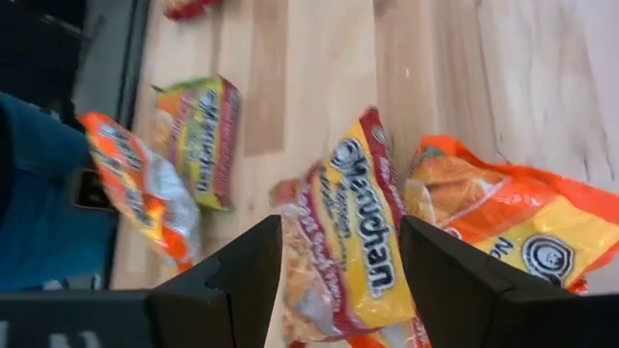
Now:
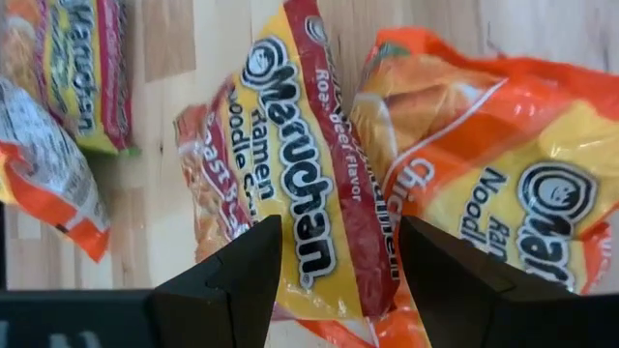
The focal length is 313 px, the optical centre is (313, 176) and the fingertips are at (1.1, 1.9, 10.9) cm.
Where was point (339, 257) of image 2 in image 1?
[397, 276]
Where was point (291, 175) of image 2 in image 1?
[364, 224]
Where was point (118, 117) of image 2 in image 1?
[224, 183]
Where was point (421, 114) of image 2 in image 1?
[452, 198]
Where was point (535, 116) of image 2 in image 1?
[530, 204]
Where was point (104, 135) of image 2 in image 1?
[215, 196]
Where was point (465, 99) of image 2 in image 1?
[482, 189]
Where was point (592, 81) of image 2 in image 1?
[568, 185]
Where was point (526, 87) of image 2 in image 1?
[524, 184]
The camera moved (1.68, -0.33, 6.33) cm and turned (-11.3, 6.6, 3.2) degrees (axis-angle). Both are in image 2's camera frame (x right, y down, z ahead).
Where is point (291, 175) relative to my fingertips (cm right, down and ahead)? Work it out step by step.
Same point in image 1: (364, 224)
Lens distortion: small
With the camera's turn undone = (364, 224) rotated by (11.3, -6.6, -3.2) degrees = (328, 160)
Parallax in x = 328 - 291 = 37 px
Pixels from centre = 328 - 313 = 15 px
Depth = (focal length · move right - pixels from centre · move ahead) / parallax = (313 · 1.68 - 15 · 6.33) / 37 = (525.84 - 94.95) / 37 = 430.89 / 37 = 11.6 cm
Right of the camera = (x - centre x) · depth / focal length = (291 - 313) · 11.6 / 313 = -0.8 cm
Down from the camera = (y - centre y) · depth / focal length = (175 - 176) · 11.6 / 313 = 0.0 cm
Offset = (right, down, depth) - fingertips = (-0.8, 0.0, 11.6) - (1.1, 1.9, 10.9) = (-1.9, -1.9, 0.7) cm
Would the fingertips close on that exact spot? maybe
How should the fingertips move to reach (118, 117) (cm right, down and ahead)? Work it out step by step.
Same point in image 1: (224, 183)
Lens distortion: small
With the camera's turn undone = (224, 183) rotated by (11.3, -6.6, -3.2) degrees = (181, 126)
Parallax in x = 181 - 118 = 63 px
Pixels from centre = 181 - 313 = -132 px
Depth = (focal length · move right - pixels from centre · move ahead) / parallax = (313 · 1.68 - (-132) · 6.33) / 63 = (525.84 - (-835.56)) / 63 = 1361.4 / 63 = 21.6 cm
Right of the camera = (x - centre x) · depth / focal length = (118 - 313) · 21.6 / 313 = -13.5 cm
Down from the camera = (y - centre y) · depth / focal length = (117 - 176) · 21.6 / 313 = -4.1 cm
Offset = (right, down, depth) - fingertips = (-13.5, -4.1, 21.6) - (1.1, 1.9, 10.9) = (-14.6, -6.0, 10.7) cm
Would the fingertips close on that exact spot? no
